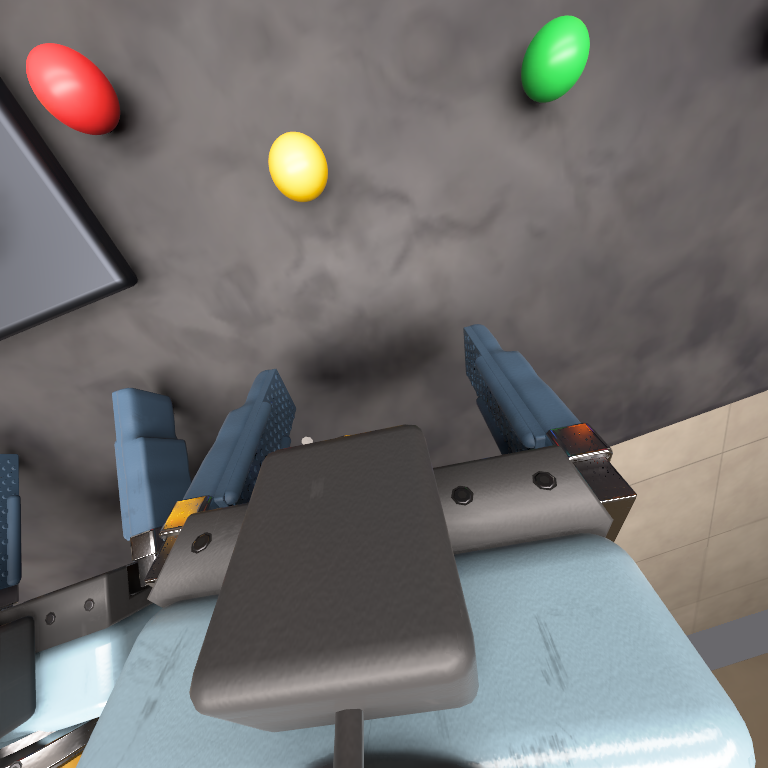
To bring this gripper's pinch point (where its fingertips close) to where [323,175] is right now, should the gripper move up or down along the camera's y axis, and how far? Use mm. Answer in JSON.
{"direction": "up", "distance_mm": 85}

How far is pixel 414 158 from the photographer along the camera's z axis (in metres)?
0.149

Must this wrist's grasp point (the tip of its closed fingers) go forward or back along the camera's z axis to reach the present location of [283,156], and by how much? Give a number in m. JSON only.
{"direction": "back", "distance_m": 0.034}

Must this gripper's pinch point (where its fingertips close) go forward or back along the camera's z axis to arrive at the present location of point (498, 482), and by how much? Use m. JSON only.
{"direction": "back", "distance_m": 0.091}

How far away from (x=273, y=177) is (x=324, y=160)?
2.4 cm

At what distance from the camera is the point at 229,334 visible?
0.569ft

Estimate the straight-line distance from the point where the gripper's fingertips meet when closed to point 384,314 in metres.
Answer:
0.040

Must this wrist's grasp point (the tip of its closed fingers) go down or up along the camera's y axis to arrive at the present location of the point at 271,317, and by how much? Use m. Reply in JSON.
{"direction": "up", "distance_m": 0.031}

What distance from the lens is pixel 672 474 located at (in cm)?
136.9

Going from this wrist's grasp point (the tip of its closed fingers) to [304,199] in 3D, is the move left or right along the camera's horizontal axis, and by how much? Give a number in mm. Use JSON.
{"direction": "left", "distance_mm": 31}

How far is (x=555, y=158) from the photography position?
156 mm

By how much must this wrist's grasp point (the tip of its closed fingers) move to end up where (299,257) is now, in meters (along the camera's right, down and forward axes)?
(-0.040, -0.061, 0.003)

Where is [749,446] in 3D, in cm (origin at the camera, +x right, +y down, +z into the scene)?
(164.0, 28.0, 135.1)

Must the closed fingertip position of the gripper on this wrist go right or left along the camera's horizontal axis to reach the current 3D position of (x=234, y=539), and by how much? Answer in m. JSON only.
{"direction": "left", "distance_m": 0.029}

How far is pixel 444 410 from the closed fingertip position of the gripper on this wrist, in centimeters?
7.5

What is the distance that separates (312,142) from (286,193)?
23 mm

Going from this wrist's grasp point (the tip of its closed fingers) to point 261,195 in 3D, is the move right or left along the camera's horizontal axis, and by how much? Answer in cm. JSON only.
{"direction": "left", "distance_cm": 5.5}

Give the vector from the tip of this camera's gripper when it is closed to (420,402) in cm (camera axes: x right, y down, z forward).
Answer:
(3.0, 2.0, 4.7)

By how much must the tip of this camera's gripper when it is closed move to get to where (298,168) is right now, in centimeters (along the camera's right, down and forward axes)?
(-3.0, -8.3, -3.3)

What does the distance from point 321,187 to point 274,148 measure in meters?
0.022
